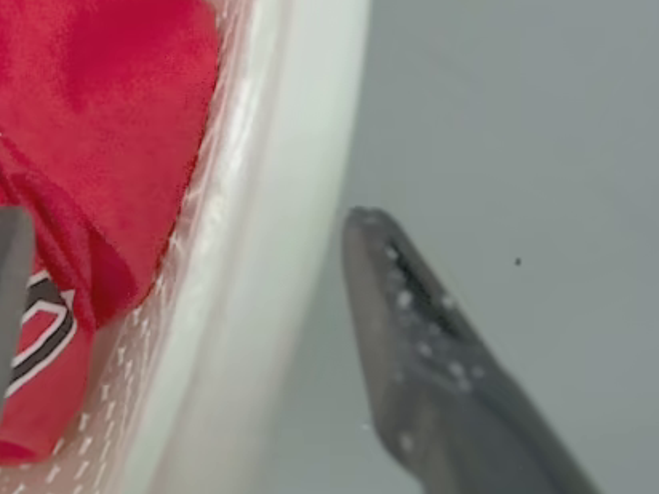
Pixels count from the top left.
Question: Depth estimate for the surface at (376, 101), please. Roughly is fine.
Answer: 27 centimetres

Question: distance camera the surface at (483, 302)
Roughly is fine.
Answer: 28 centimetres

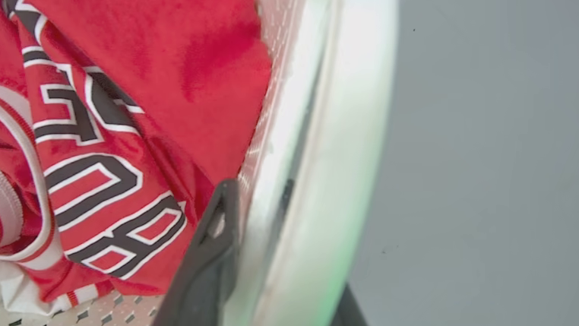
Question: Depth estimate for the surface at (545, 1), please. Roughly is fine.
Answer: 42 centimetres

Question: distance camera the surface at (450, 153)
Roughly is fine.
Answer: 35 centimetres

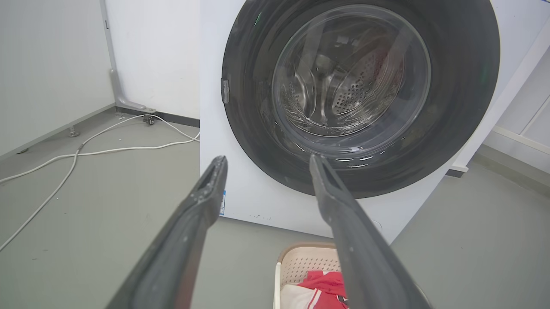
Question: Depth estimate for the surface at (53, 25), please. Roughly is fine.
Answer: 73 centimetres

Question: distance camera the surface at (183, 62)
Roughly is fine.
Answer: 103 centimetres

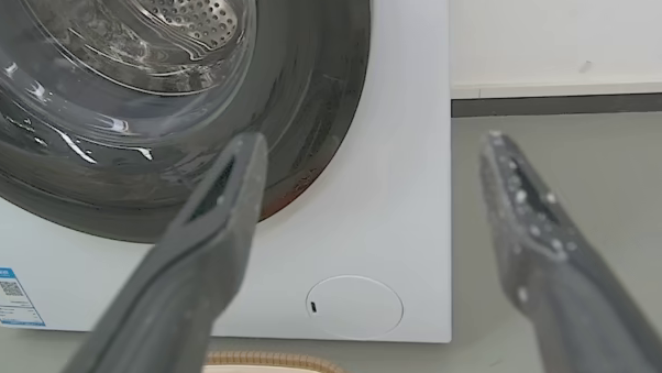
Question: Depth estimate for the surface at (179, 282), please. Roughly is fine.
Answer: 9 centimetres

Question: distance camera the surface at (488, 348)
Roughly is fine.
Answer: 70 centimetres

